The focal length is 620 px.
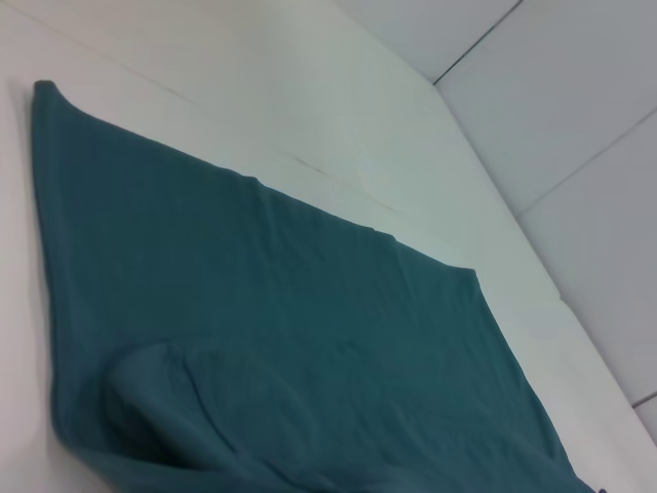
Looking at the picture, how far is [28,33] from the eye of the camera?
0.435 m

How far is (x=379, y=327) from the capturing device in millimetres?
522

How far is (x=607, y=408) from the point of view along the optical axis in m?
0.843

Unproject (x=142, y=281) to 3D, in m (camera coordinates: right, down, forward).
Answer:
(-0.102, 0.018, 0.358)

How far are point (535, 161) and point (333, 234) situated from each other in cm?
73.2

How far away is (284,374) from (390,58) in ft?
3.226

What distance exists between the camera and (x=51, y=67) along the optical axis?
16.93 inches

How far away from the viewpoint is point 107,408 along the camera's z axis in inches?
11.44

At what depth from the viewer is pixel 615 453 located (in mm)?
755

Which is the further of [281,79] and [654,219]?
[654,219]

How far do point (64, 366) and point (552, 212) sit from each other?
38.99 inches

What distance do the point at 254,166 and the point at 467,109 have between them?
87.6 cm

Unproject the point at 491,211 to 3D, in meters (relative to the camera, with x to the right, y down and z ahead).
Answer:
(0.288, -0.068, 1.067)

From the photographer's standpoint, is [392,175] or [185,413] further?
[392,175]

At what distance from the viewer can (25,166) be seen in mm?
353

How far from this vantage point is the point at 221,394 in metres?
0.340

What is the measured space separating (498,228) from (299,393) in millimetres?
720

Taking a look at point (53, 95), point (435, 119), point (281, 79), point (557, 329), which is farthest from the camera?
point (435, 119)

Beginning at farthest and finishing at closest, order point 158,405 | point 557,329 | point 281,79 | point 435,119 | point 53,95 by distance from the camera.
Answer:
point 435,119 → point 557,329 → point 281,79 → point 53,95 → point 158,405

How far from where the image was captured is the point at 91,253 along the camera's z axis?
34.6 centimetres

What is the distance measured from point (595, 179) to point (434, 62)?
446 mm

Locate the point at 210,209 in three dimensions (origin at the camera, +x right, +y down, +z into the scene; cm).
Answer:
(-8.0, -3.0, 45.0)

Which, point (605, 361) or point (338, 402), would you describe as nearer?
point (338, 402)
